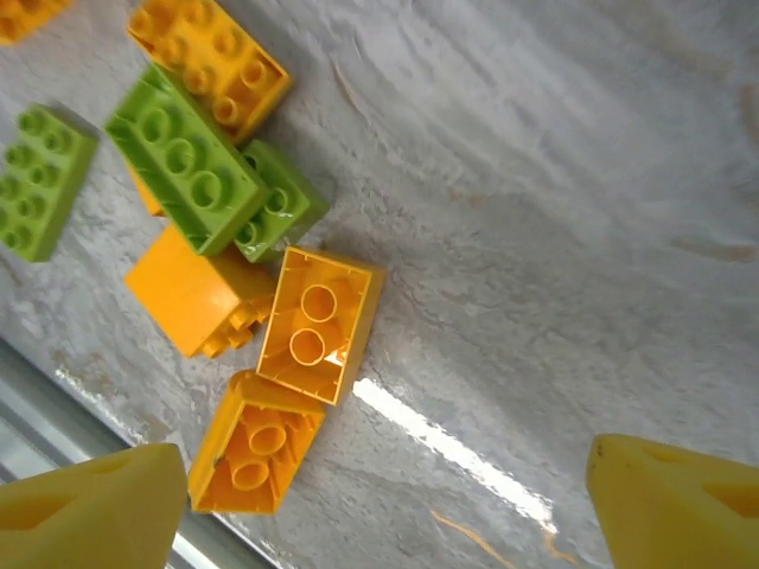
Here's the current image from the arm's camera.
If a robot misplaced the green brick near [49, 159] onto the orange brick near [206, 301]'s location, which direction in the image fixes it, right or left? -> Left.
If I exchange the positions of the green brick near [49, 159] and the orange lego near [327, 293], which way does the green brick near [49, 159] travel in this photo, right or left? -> Right.
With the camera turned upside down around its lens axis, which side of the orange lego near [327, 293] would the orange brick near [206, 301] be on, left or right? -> Right.
